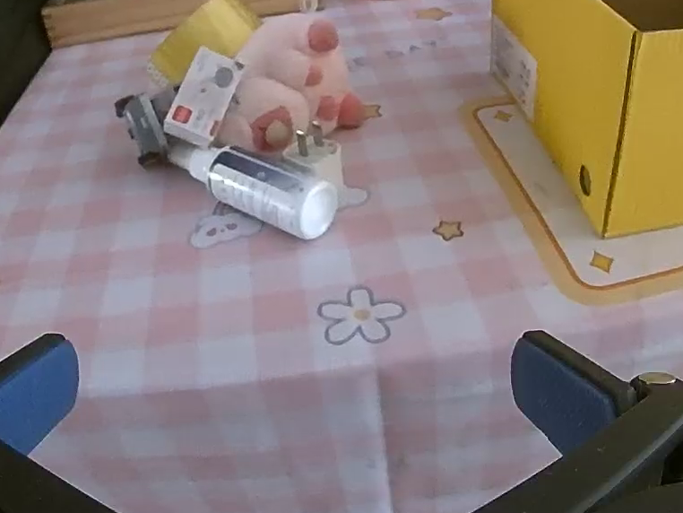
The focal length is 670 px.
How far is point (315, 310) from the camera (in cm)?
32.0
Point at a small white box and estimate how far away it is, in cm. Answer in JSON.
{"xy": [205, 97], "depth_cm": 39.6}
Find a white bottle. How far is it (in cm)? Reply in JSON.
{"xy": [272, 191], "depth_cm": 35.7}
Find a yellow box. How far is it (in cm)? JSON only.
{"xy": [205, 30], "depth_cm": 44.3}
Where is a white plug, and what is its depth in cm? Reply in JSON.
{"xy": [317, 155], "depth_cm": 38.4}
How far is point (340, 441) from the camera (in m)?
0.31
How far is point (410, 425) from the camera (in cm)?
30.9
